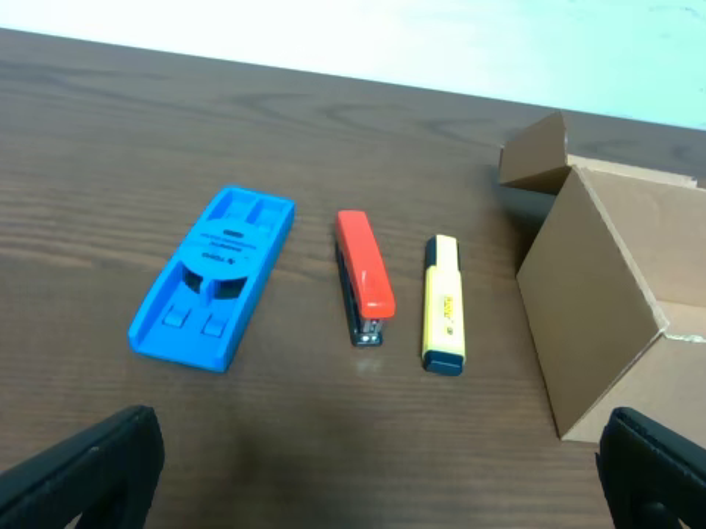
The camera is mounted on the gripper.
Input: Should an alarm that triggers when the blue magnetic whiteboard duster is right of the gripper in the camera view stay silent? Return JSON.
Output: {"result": "yes"}
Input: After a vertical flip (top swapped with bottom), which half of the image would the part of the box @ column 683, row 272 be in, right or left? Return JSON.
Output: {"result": "right"}
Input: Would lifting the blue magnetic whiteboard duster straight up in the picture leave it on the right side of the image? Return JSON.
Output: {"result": "no"}
